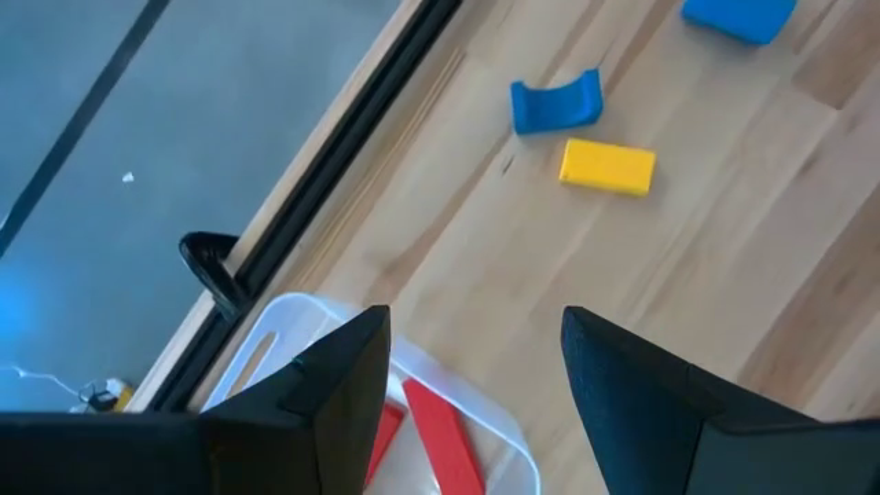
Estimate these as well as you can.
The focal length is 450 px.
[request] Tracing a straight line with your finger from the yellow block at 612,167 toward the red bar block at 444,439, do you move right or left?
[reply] Left.
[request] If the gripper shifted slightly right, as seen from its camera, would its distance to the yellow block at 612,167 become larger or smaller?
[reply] Smaller.
